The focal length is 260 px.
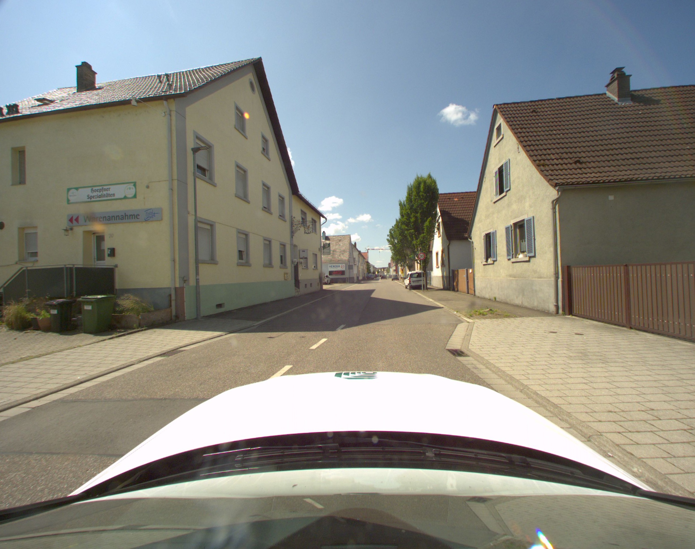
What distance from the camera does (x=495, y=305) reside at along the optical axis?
36.5 feet

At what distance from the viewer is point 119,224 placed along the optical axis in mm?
9566

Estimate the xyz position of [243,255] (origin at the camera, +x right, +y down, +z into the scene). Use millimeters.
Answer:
(-5785, -899, 13795)

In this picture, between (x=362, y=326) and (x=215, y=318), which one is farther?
(x=215, y=318)

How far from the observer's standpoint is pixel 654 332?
18.8ft

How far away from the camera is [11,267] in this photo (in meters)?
10.3

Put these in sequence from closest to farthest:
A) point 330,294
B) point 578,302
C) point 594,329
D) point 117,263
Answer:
point 594,329, point 578,302, point 117,263, point 330,294

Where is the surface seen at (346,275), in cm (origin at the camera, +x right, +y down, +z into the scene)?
(-99, 53, 4726)

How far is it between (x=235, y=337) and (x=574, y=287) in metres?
10.1

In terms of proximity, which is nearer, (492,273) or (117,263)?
(117,263)

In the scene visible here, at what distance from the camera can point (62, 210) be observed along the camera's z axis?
998cm

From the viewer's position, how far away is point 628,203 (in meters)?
8.20

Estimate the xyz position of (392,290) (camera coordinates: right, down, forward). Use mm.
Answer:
(3882, 1629, 24932)

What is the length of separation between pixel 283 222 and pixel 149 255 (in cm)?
995

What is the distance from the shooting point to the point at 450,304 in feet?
41.4

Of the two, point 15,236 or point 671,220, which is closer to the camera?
point 671,220

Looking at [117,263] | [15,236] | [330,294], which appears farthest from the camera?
[330,294]

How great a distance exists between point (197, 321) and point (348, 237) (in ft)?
141

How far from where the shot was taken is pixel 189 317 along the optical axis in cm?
964

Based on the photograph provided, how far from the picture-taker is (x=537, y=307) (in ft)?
31.7

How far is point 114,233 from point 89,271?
1735 millimetres

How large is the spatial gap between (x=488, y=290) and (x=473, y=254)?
2854 mm

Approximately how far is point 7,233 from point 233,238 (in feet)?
27.3
